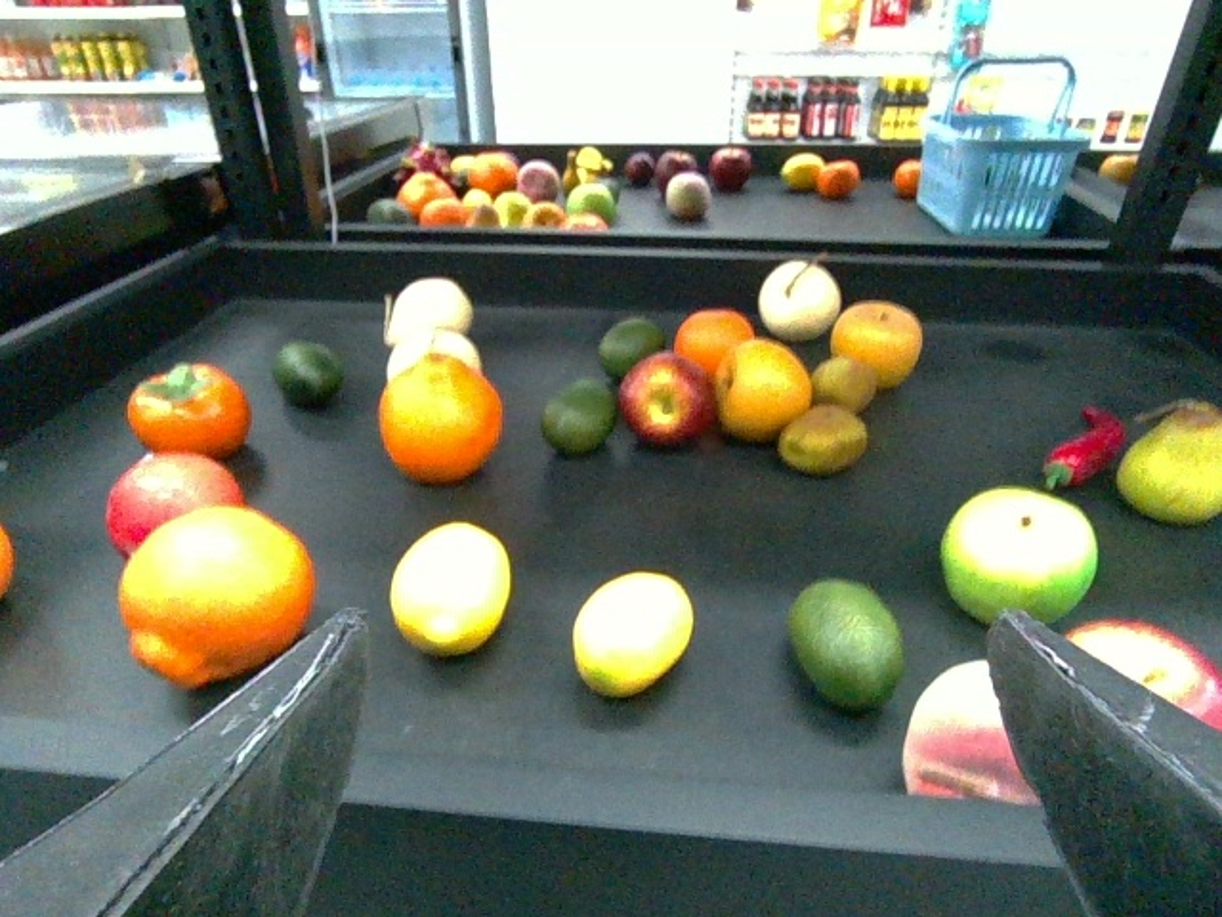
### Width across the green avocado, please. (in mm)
73

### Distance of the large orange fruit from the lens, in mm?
396

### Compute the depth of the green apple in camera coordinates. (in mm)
444

